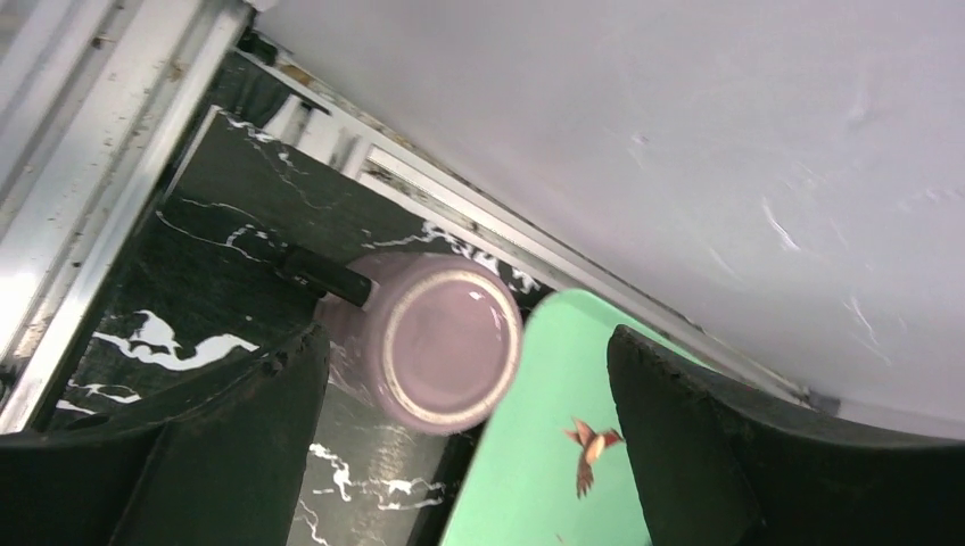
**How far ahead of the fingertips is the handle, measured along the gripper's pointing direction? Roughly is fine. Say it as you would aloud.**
Seven centimetres.

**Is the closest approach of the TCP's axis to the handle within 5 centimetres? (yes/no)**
No.

